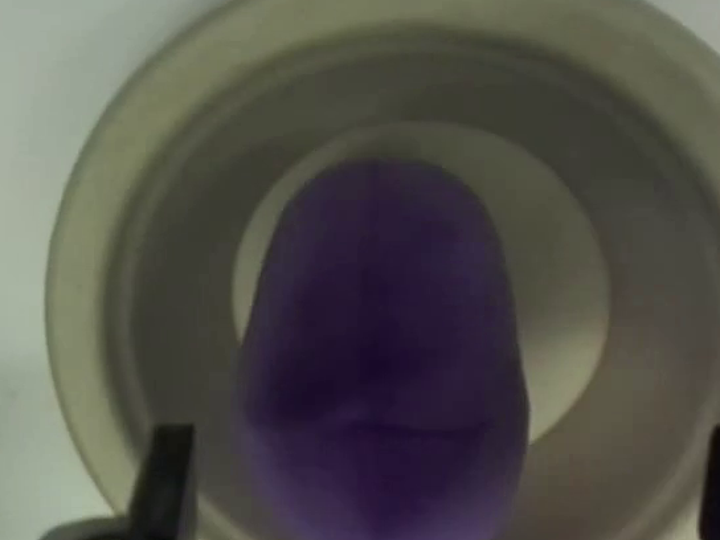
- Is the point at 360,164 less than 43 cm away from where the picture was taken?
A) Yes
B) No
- A) Yes
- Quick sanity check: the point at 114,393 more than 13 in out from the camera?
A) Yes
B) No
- B) No
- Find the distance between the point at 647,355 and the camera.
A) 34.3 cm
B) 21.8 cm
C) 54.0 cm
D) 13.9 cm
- B) 21.8 cm
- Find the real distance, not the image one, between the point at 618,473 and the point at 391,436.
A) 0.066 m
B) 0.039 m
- A) 0.066 m
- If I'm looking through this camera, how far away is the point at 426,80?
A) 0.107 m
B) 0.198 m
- B) 0.198 m
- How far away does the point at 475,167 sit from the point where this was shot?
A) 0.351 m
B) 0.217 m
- B) 0.217 m
